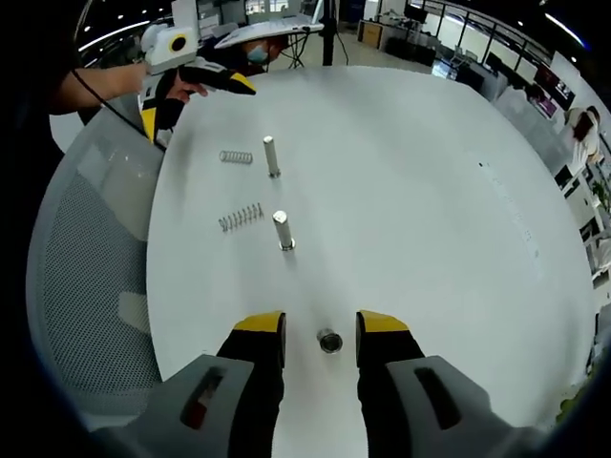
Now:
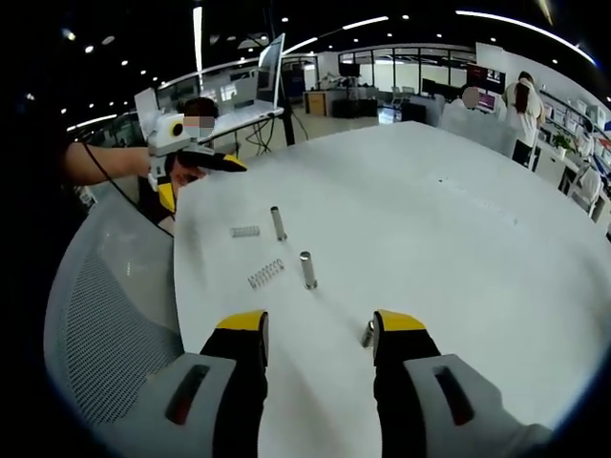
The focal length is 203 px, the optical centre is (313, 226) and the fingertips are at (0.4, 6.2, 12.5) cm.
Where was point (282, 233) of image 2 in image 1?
[275, 168]
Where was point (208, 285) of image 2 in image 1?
[183, 212]
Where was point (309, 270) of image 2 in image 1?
[285, 232]
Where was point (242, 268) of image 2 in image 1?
[220, 201]
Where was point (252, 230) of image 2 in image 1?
[244, 157]
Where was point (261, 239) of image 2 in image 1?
[251, 169]
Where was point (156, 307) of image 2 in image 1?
[135, 219]
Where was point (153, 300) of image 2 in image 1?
[134, 211]
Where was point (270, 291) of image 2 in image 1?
[241, 239]
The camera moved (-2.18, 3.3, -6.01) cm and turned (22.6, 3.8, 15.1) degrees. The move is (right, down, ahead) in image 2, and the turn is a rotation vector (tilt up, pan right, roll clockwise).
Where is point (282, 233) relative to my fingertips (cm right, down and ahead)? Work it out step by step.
Match in image 1: (275, 168)
Lens distortion: small
Corrected for the turn = (275, 168) rotated by (-22.6, -3.8, -15.1) degrees = (259, 262)
Disparity in y = 262 − 233 = 29 px
Pixels from centre = 262 − 226 = 36 px
Depth = (focal length × move down − pixels from centre × move ahead) ÷ disparity = (203 × 3.3 − 36 × (-6.01)) ÷ 29 = (669.9 − (-216.36)) ÷ 29 = 886.26 ÷ 29 = 30.6 cm
Right of the camera = (x − centre x) × depth ÷ focal length = (282 − 313) × 30.6 ÷ 203 = -4.7 cm
Down from the camera = (y − centre y) × depth ÷ focal length = (233 − 226) × 30.6 ÷ 203 = 1.1 cm
Offset = (right, down, depth) − fingertips = (-4.7, 1.1, 30.6) − (0.4, 6.2, 12.5) = (-5.1, -5.1, 18.1) cm
Between the fingers? no
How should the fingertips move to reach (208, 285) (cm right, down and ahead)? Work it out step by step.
Match in image 1: (183, 212)
Lens distortion: too large to triangulate
Depth ≈ 25.8 cm
Right of the camera ≈ -15.3 cm
Down from the camera ≈ 8.7 cm
Offset = (right, down, depth) − fingertips = (-15.3, 8.7, 25.8) − (0.4, 6.2, 12.5) = (-15.7, 2.5, 13.3) cm
Between the fingers? no
